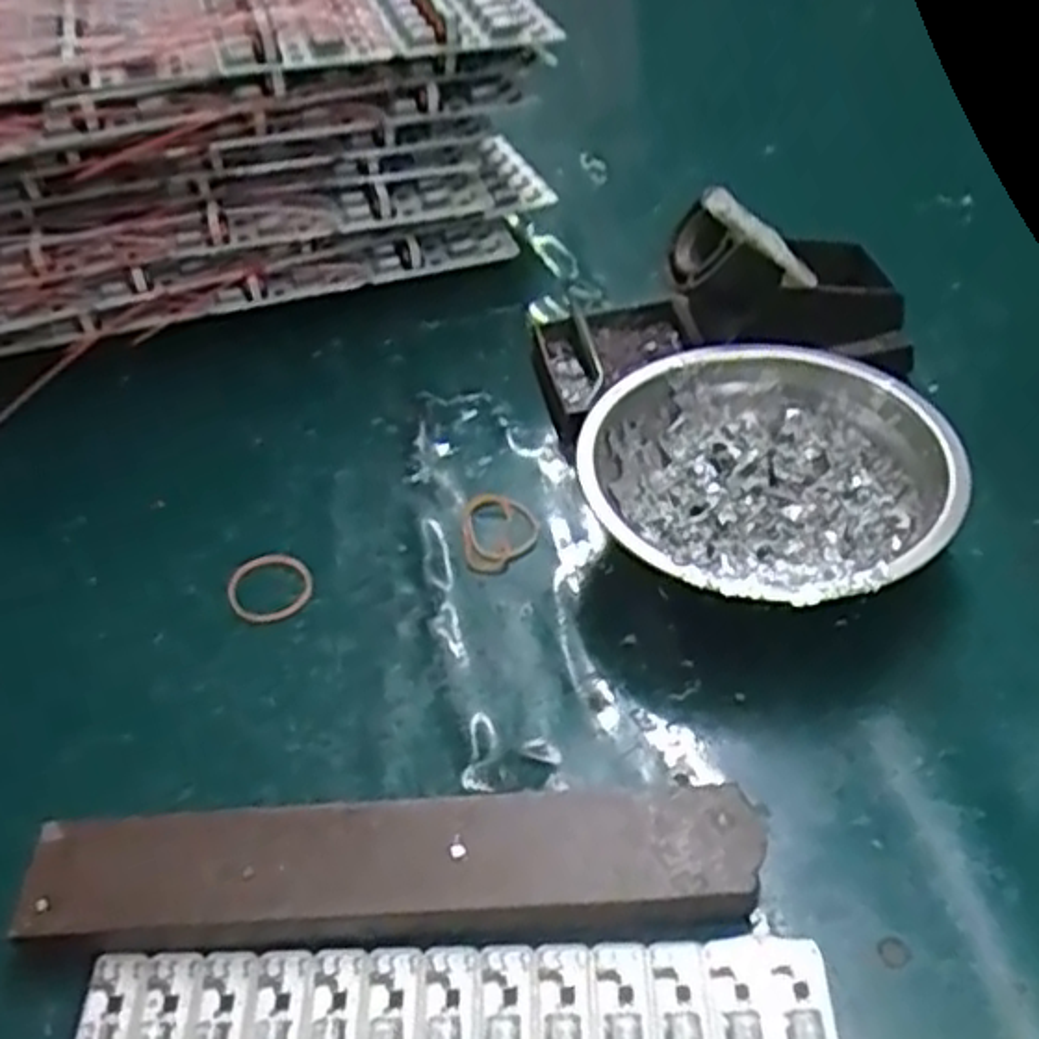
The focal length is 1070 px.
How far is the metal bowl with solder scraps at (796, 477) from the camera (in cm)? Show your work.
Opposite edges: (577, 474), (972, 474)
Real span ≈ 13.9 cm
Apparent span = 972 − 577 = 395 px
Depth = focal length × real span ÷ apparent span = 1070 × 13.9 ÷ 395 = 37.7 cm
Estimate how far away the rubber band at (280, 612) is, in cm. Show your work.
Opposite edges: (226, 589), (313, 589)
Real span ≈ 3.2 cm
Apparent span = 313 − 226 = 87 px
Depth = focal length × real span ÷ apparent span = 1070 × 3.2 ÷ 87 = 39.4 cm
